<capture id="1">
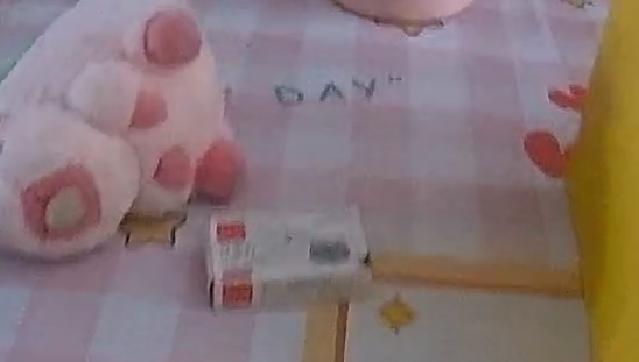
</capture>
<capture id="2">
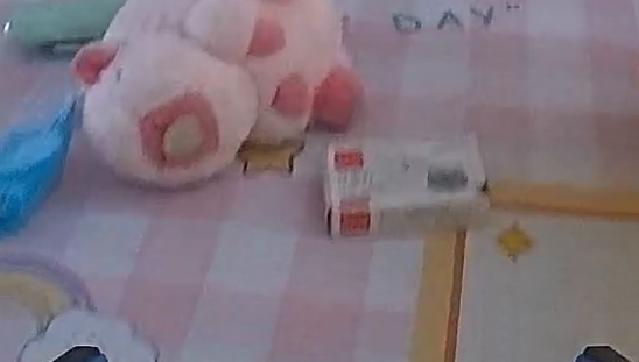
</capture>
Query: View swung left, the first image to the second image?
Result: Yes.
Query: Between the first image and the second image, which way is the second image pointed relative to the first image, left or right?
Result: Left.
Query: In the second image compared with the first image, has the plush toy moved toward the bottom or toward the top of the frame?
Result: Toward the top.
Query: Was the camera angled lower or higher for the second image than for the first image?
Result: Lower.
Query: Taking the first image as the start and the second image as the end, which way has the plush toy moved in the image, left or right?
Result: Right.
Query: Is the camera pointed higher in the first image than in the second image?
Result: Yes.
